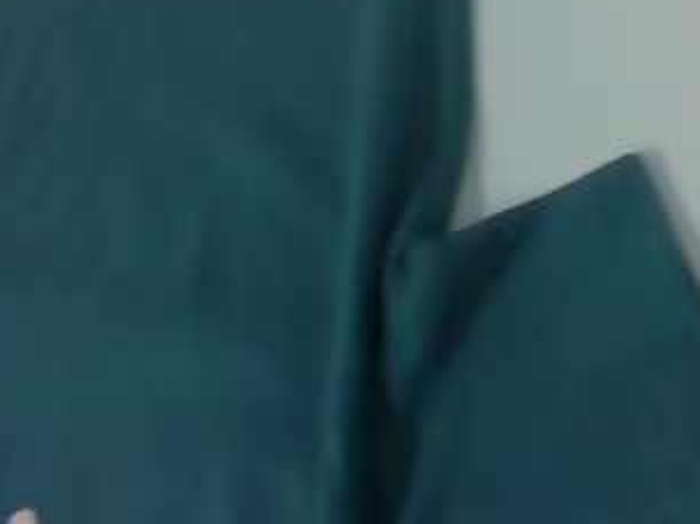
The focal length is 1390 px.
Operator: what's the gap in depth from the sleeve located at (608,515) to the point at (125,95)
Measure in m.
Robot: 0.169 m
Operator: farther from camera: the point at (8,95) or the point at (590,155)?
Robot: The point at (8,95)
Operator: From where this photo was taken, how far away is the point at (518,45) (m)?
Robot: 0.421 m
